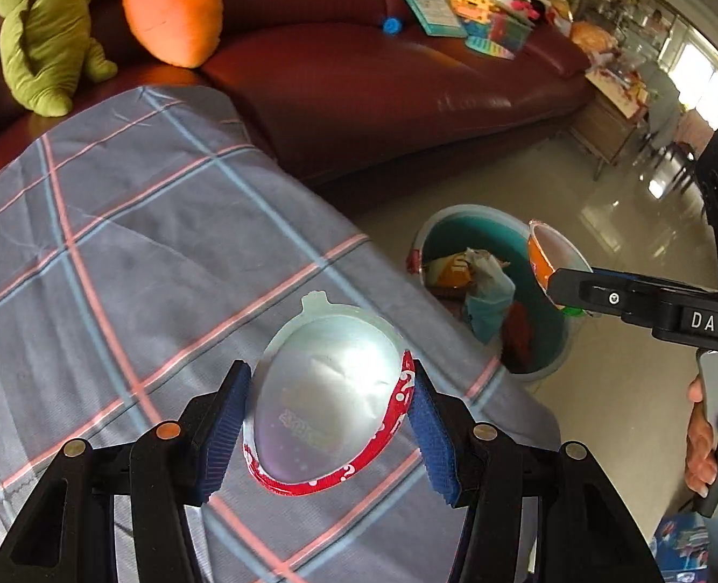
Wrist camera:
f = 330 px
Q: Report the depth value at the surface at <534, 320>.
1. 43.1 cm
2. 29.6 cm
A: 1.
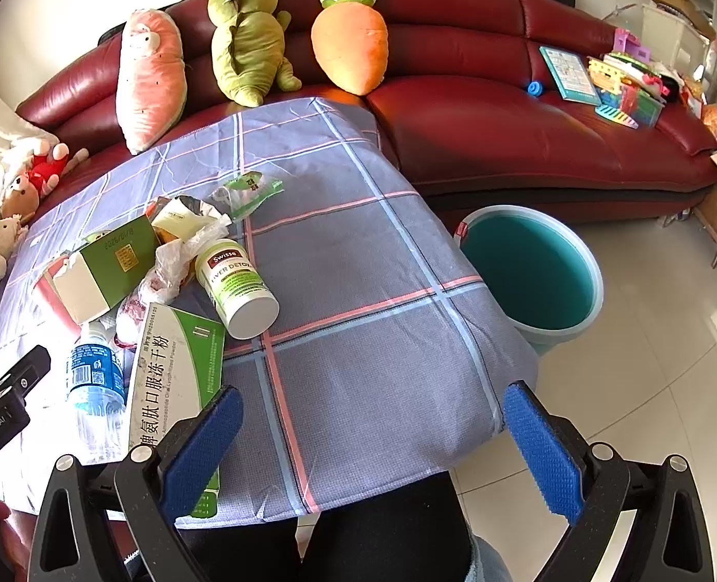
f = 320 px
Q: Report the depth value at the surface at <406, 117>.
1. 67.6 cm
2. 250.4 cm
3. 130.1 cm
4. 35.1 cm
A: 1.
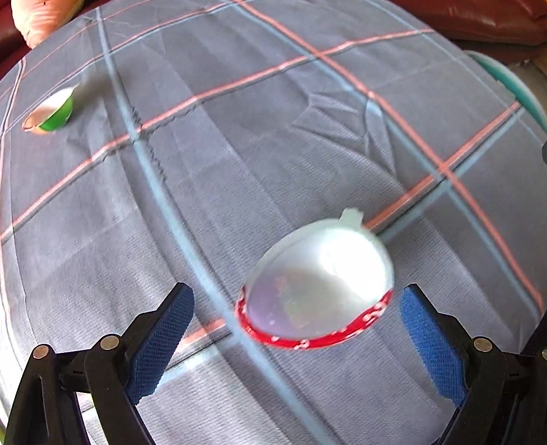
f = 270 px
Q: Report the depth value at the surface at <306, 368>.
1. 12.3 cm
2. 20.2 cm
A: 1.
